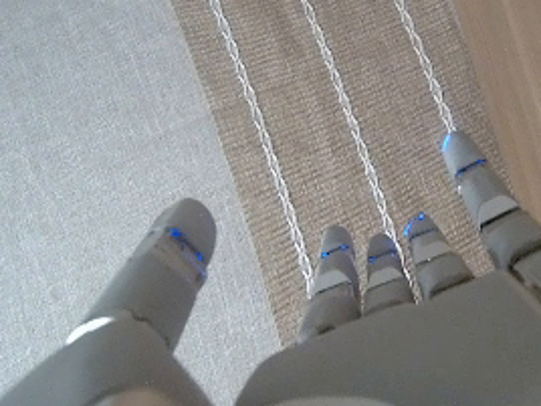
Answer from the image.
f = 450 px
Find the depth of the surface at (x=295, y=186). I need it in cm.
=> In this image, the depth of the surface at (x=295, y=186) is roughly 52.9cm.
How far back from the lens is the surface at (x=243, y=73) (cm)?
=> As far as I can tell, the surface at (x=243, y=73) is 56.6cm from the camera.
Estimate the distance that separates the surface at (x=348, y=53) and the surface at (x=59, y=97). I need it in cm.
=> The distance of the surface at (x=348, y=53) from the surface at (x=59, y=97) is about 36.9cm.
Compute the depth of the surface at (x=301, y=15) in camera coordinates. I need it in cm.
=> The surface at (x=301, y=15) is at a depth of 55.3cm.
